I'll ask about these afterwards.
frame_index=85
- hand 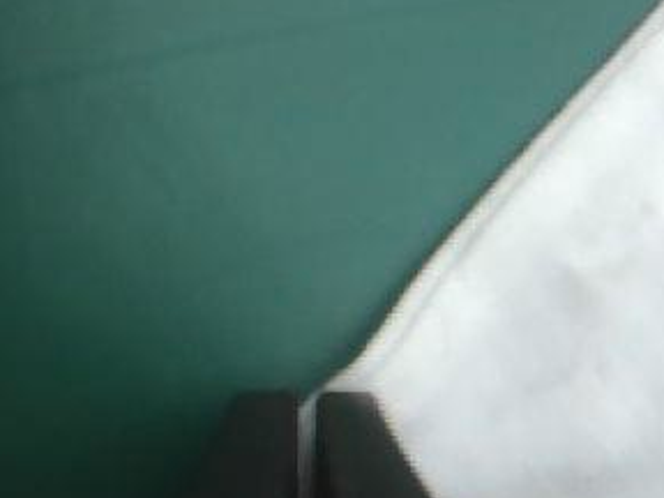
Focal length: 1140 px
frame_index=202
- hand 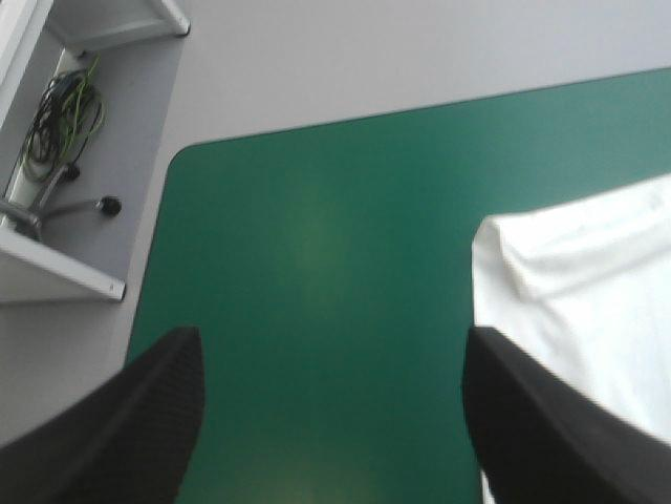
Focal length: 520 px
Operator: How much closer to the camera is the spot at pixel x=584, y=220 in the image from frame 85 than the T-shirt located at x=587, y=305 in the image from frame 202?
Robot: 24.4 centimetres
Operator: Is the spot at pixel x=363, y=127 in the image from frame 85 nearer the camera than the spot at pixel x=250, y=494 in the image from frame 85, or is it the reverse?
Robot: the spot at pixel x=250, y=494 in the image from frame 85
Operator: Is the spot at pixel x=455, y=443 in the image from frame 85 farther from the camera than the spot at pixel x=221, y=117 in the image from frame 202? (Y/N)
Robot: N
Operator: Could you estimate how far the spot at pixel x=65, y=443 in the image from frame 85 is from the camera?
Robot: 11.8 centimetres
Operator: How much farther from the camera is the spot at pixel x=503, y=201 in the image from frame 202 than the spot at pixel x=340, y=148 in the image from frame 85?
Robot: 30.4 centimetres
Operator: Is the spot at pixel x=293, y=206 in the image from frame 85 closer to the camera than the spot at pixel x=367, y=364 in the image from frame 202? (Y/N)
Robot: Y
